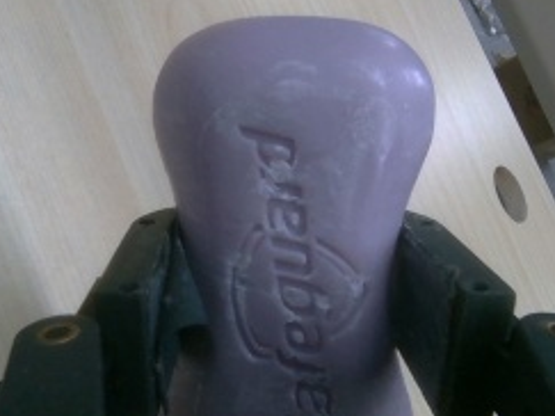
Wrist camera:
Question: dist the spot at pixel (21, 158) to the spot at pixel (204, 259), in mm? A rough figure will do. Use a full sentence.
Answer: The segment joining the spot at pixel (21, 158) and the spot at pixel (204, 259) has a length of 126 millimeters.

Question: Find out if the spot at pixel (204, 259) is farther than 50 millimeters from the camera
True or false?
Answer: true

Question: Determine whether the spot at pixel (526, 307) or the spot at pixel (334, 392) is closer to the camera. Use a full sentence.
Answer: Checking the spot at pixel (526, 307) against the spot at pixel (334, 392), the one with less depth is the spot at pixel (334, 392).

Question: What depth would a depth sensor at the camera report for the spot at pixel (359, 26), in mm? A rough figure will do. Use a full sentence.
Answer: Looking through the camera, the spot at pixel (359, 26) is about 75 millimeters away.

